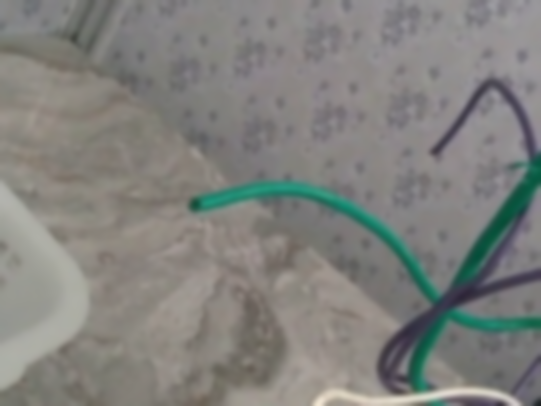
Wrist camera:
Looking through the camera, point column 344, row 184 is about 29.0 in away.
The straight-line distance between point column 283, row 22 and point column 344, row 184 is 7.4 in.
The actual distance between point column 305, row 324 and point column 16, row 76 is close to 14.0 in.
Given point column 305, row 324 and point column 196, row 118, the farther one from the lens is point column 196, row 118.
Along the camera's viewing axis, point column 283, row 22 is 28.3 in out.
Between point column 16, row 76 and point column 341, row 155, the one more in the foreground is point column 16, row 76.
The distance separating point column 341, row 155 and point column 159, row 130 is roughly 7.8 in.
